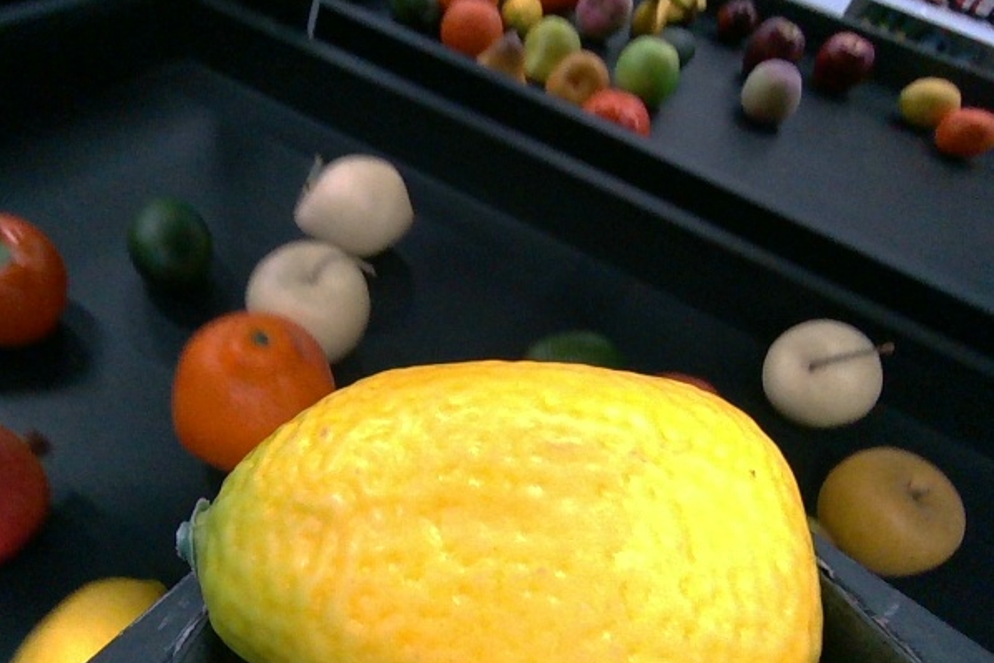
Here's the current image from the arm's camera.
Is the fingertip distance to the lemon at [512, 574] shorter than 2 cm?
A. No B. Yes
A. No
